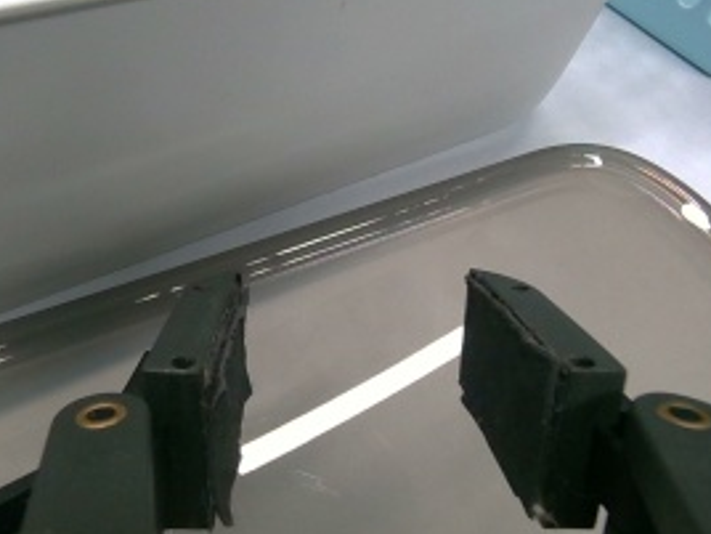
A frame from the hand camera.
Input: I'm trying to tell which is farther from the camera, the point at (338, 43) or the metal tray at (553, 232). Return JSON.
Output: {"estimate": "metal tray at (553, 232)"}
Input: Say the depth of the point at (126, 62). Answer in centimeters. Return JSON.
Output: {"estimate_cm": 9.6}
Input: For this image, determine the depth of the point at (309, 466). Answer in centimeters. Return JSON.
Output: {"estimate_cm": 12.5}
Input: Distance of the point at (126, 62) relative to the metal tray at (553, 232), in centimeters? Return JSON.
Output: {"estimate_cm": 13.2}
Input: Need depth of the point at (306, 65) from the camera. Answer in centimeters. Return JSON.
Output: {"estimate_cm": 12.3}
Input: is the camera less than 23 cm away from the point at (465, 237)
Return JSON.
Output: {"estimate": true}
